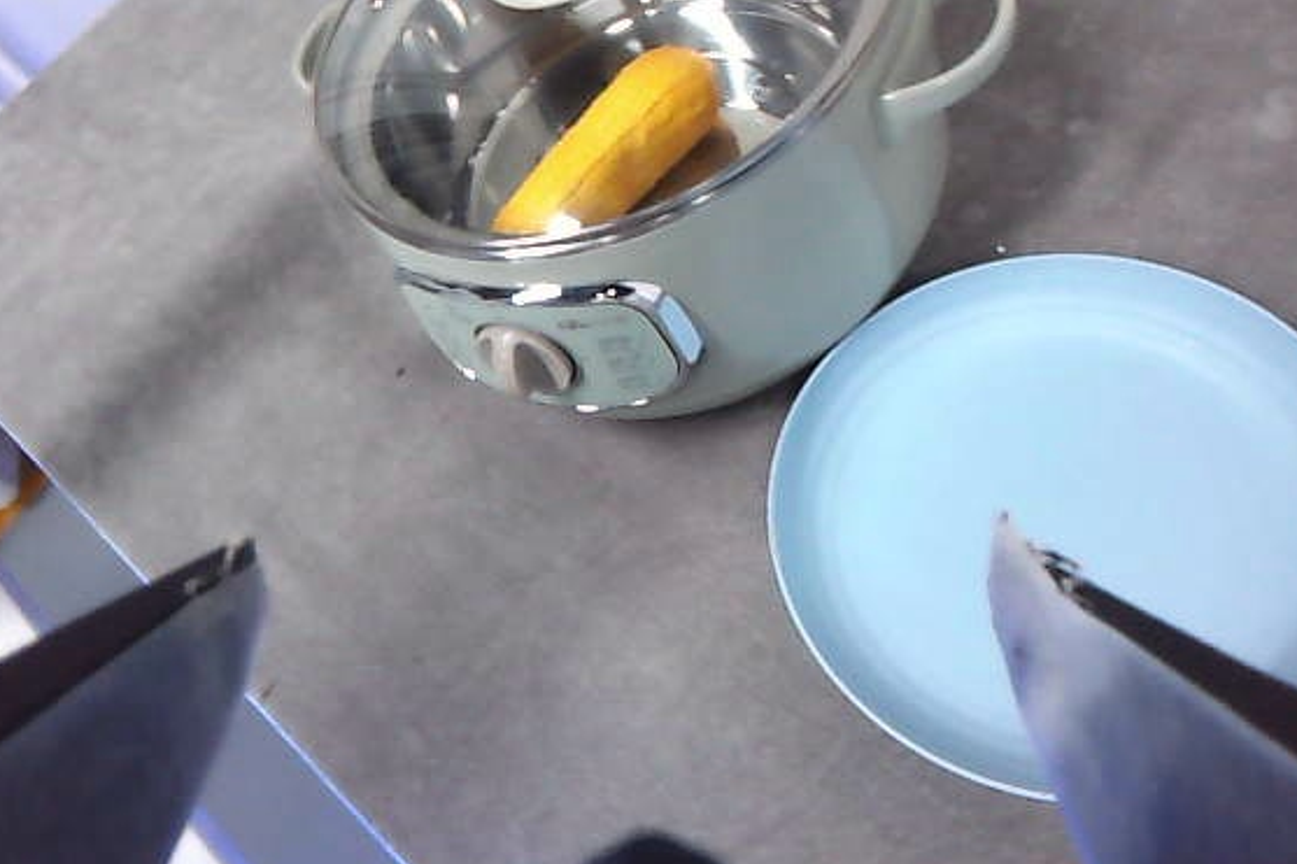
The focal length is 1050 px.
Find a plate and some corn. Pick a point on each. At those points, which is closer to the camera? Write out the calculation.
Plate: pixel (1167, 438), depth ≈ 38.0 cm
Corn: pixel (655, 110), depth ≈ 43.9 cm
Depths: 38.0 < 43.9
Closer to the camera: plate
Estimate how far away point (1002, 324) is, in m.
0.419
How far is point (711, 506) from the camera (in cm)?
43.2
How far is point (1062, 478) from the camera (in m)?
0.386
